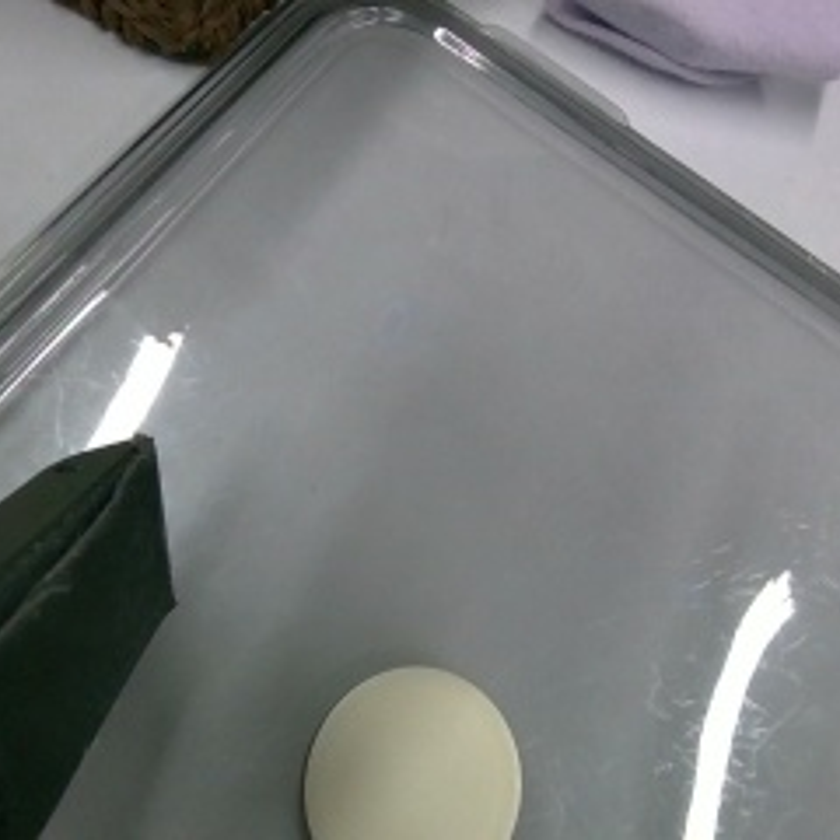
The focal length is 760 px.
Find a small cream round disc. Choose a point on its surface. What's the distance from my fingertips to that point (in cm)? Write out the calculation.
Where the fingertips would meet: at (499, 470), depth ≈ 11.4 cm
Small cream round disc: at (414, 764), depth ≈ 12.0 cm
Forward = object depth - fingertip depth = 12.0 - 11.4 = 0.6 cm
Right of the fingertips ≈ -1.3 cm
Down from the fingertips ≈ 4.7 cm
Straight-line distance = √(forward² + right² + down²) = √(0.6² + (-1.3)² + 4.7²) = 4.9 cm
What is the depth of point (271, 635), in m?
0.12
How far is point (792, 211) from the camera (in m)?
0.20
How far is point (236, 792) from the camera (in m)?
0.12
